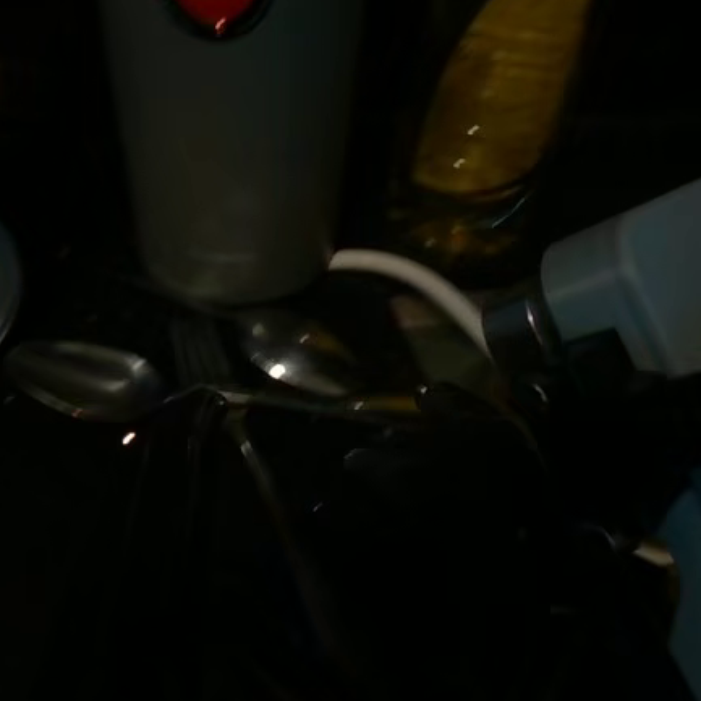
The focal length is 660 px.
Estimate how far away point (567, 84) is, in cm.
35.3
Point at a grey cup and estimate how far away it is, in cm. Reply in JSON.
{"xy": [227, 107], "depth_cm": 27.5}
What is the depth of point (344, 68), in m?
0.286
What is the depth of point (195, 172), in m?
0.298
